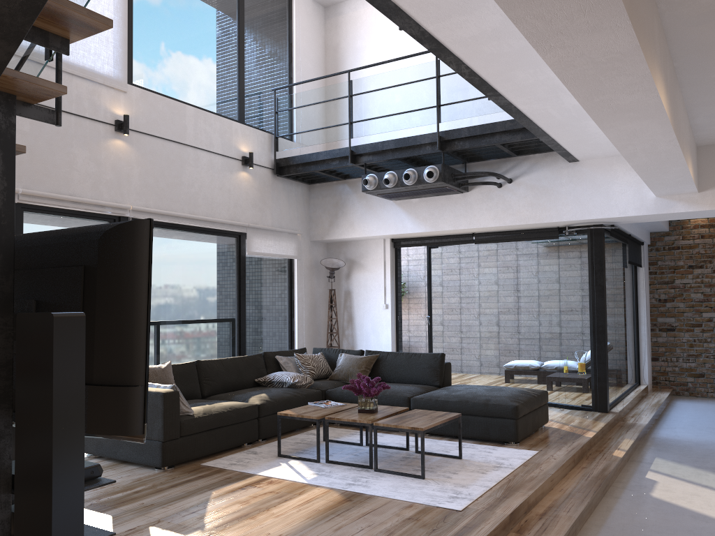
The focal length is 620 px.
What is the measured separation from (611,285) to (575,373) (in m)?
1.17

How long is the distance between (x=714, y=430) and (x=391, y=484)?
4464mm

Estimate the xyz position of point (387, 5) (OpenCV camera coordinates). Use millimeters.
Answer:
(148, -1321, 3011)

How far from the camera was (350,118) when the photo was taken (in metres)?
6.99

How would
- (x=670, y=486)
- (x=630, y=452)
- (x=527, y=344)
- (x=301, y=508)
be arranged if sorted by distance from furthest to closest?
(x=527, y=344)
(x=630, y=452)
(x=670, y=486)
(x=301, y=508)

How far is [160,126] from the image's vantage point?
20.1ft

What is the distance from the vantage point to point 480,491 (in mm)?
3951

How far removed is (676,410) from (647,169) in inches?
175

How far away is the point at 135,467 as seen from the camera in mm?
4645

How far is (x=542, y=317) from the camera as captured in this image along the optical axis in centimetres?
732

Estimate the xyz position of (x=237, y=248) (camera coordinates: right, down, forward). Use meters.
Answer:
(-1.38, -0.34, 7.13)

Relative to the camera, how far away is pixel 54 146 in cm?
517

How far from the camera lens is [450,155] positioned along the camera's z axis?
667 centimetres

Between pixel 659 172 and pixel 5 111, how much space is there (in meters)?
4.50

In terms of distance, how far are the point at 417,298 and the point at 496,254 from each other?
3632mm

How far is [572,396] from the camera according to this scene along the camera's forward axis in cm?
701

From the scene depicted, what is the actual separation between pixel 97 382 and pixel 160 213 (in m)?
4.21

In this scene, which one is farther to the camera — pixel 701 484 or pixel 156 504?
pixel 701 484

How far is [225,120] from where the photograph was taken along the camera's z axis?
6923mm

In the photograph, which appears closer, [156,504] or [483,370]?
[156,504]

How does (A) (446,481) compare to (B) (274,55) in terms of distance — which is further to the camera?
(B) (274,55)

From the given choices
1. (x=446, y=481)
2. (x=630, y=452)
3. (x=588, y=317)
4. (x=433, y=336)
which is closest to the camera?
(x=446, y=481)

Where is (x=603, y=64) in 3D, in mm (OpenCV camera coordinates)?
(1048, -907, 2635)
